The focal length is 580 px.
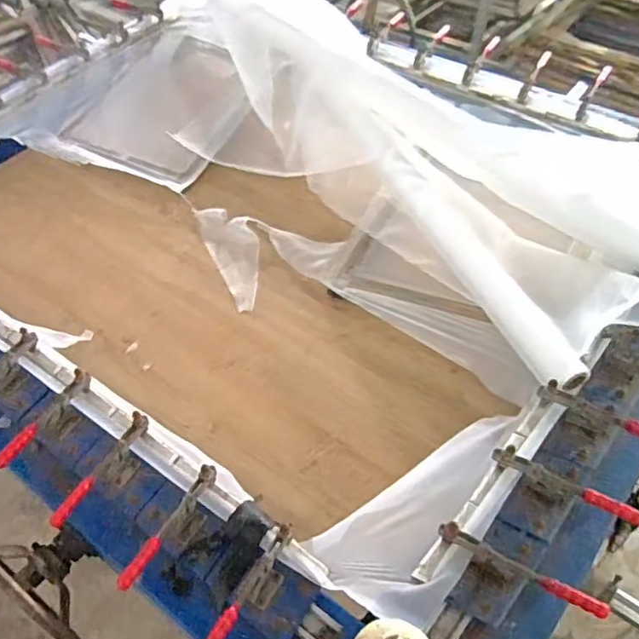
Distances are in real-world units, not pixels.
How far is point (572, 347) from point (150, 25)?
159.9 centimetres

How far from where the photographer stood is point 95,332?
121.7 centimetres

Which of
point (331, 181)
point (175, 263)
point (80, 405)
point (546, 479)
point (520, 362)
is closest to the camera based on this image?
point (546, 479)

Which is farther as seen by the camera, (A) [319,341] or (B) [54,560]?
(A) [319,341]

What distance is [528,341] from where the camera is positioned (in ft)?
3.388

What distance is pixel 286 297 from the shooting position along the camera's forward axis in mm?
1276

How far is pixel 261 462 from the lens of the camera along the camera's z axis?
3.322ft

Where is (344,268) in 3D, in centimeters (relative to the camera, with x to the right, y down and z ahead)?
(5.0, -10.0, 128.4)

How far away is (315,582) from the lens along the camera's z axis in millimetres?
753

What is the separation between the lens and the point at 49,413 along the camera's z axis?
0.933m

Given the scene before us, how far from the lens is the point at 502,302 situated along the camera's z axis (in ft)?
3.588

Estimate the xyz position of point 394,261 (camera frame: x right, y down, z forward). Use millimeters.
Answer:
(152, -113, 1269)

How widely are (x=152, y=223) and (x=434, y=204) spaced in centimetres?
66.5

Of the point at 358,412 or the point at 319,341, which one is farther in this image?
the point at 319,341

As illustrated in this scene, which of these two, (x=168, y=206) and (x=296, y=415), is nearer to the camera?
(x=296, y=415)

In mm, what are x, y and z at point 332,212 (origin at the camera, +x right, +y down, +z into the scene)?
(27, -253, 1501)

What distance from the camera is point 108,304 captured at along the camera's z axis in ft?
4.189

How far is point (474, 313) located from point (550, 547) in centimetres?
45.1

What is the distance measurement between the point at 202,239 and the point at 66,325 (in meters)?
0.377

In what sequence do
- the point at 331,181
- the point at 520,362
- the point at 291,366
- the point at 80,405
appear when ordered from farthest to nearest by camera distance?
the point at 331,181
the point at 291,366
the point at 520,362
the point at 80,405

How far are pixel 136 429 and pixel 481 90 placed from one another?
4.066 ft

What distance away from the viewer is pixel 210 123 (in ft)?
5.463

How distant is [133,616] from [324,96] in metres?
1.388
